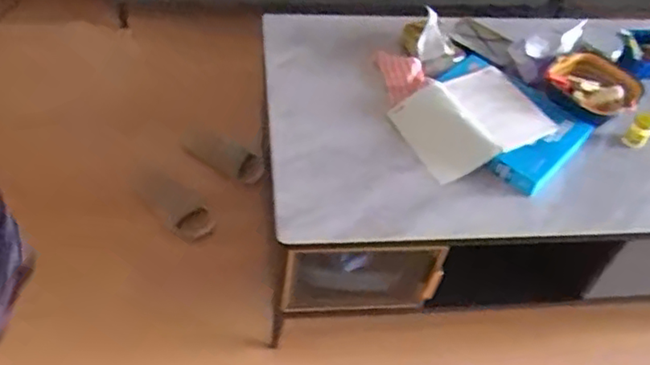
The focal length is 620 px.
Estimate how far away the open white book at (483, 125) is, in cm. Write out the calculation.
Endpoints: (387, 112), (557, 128)
True span ≈ 34.5 cm
Span in pixels = √((557 − 387)² + (128 − 112)²) = 171 px
Distance = focal length × true span ÷ span in pixels = 620 × 34.5 ÷ 171 = 125.1 cm
